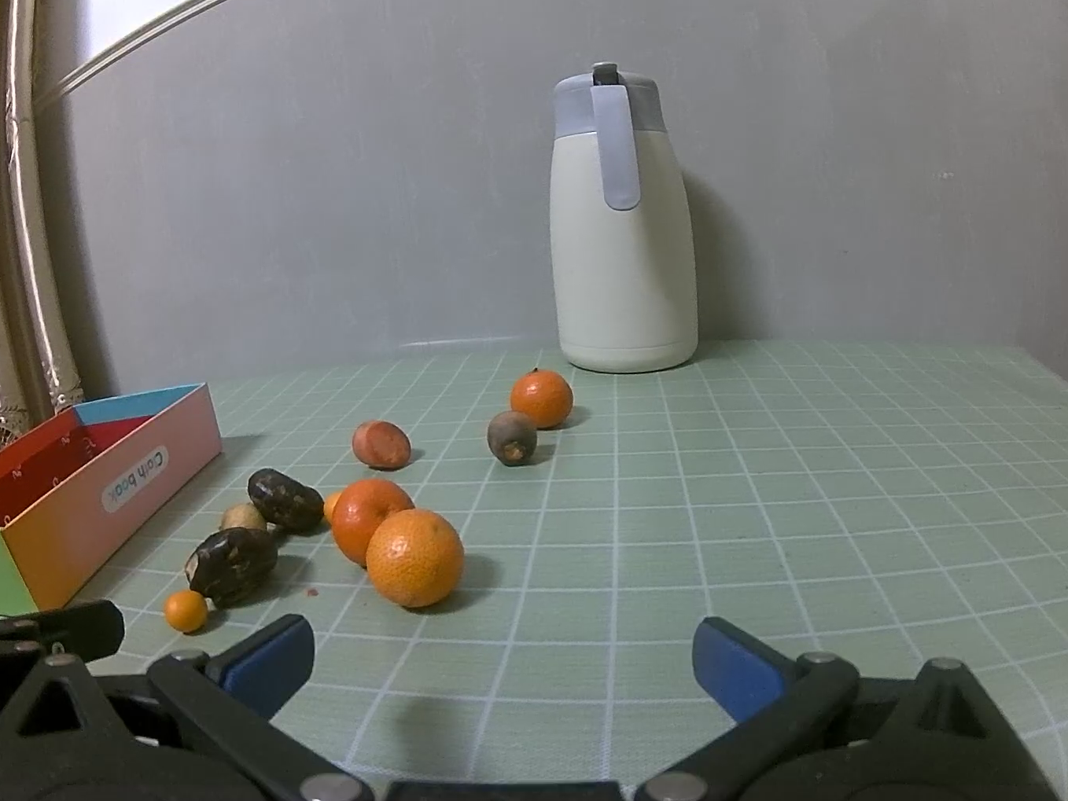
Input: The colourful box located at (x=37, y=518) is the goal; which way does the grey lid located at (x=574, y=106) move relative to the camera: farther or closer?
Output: Closer
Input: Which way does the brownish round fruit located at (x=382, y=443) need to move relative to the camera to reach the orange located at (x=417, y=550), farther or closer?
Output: Closer
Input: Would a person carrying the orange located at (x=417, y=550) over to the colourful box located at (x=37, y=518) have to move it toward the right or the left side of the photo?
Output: Left
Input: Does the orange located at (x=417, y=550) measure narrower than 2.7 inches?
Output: Yes
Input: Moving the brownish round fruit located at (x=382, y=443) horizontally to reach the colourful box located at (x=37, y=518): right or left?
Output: Left
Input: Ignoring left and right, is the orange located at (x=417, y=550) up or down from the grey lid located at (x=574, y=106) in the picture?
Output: Down
